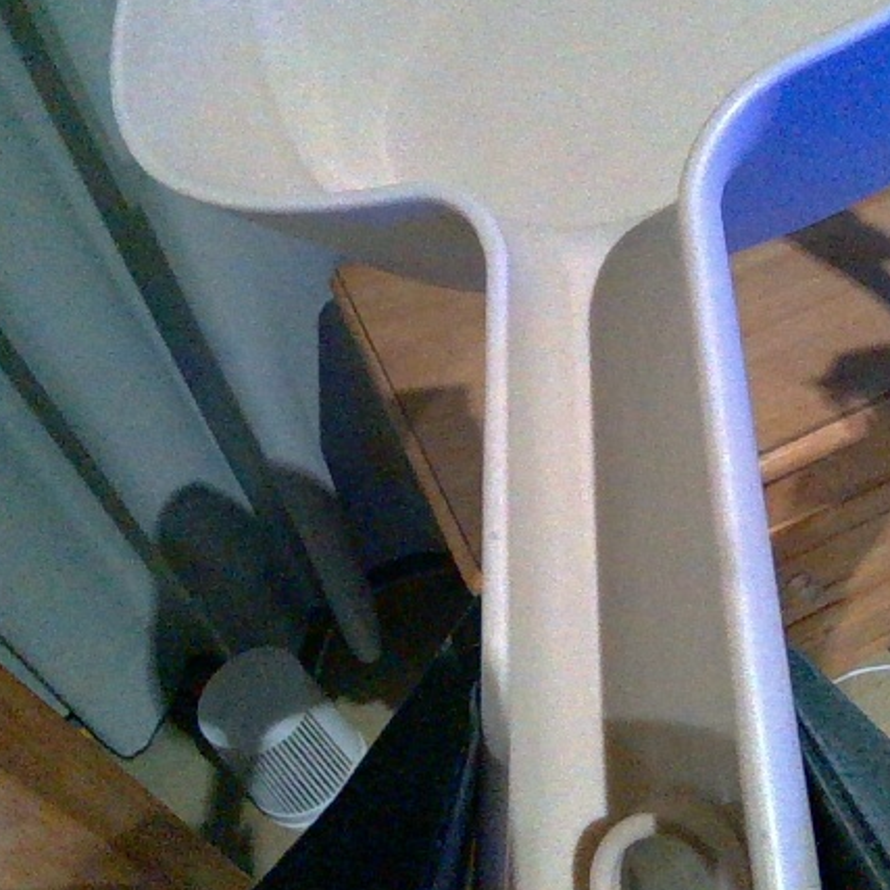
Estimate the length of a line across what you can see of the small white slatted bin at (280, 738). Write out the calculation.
Real size: about 10.7 cm
Opposite edges: (233, 772), (322, 697)
Size in pixels = sqrt((322 - 233)^2 + (772 - 697)^2) = 116 px
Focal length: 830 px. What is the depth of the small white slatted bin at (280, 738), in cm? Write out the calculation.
Distance from the camera = focal length * real size / size in pixels = 830 * 10.7 / 116 = 76.6 cm
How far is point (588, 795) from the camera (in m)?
0.081
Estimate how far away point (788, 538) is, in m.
0.591
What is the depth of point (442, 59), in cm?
20.7
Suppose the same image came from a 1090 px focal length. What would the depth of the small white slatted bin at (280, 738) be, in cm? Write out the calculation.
Distance from the camera = focal length * real size / size in pixels = 1090 * 10.7 / 116 = 100.5 cm
